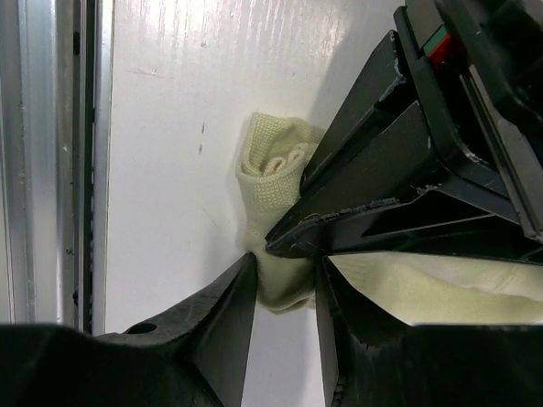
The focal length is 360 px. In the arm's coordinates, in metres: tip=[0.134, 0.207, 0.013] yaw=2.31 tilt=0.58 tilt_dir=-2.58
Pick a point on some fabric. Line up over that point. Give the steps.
Fabric: at (421, 288)
Where the gripper would land: (284, 262)
Offset right in the picture ≈ 0.058 m
Offset up in the picture ≈ -0.012 m
Picture right, in the arm's axes = (cos(yaw), sin(yaw)) = (cos(2.31), sin(2.31)) = (-0.674, 0.739)
Picture up, in the arm's axes = (-sin(yaw), cos(yaw)) = (-0.739, -0.674)
Move = offset right · picture right + offset up · picture up = 0.058 · (-0.674, 0.739) + (-0.012) · (-0.739, -0.674) = (-0.030, 0.051) m
Target = tip + move = (0.134, 0.207) + (-0.030, 0.051) = (0.104, 0.258) m
Length of the move = √((-0.030)² + 0.051²) = 0.059 m
Lined up already (within 0.02 m)? 0.059 ≥ 0.02, so no
